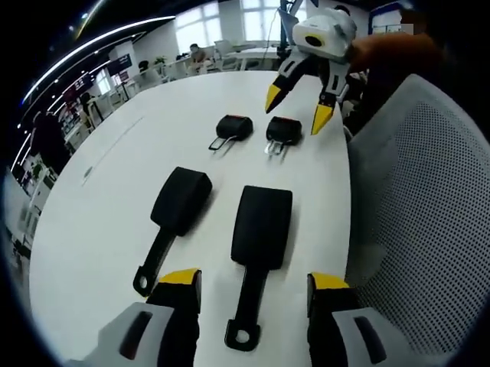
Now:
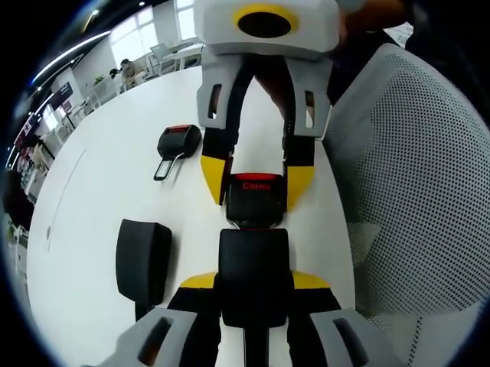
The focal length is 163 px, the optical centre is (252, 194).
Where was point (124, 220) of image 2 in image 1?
[177, 168]
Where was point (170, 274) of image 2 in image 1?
[199, 218]
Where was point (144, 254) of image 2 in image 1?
[186, 193]
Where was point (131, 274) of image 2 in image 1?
[167, 207]
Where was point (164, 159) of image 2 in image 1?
[219, 136]
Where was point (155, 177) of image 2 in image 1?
[210, 147]
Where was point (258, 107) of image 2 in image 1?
[304, 115]
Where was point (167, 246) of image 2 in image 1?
[205, 195]
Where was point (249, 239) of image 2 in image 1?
[272, 197]
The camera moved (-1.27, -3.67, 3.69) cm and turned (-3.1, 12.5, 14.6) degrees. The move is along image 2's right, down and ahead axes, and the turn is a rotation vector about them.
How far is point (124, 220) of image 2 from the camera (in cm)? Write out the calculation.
In image 1: (177, 168)
Lens distortion: too large to triangulate
Estimated depth ~ 11.8 cm
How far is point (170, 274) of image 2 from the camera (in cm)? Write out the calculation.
In image 1: (199, 218)
Lens distortion: too large to triangulate
Estimated depth ~ 12.5 cm
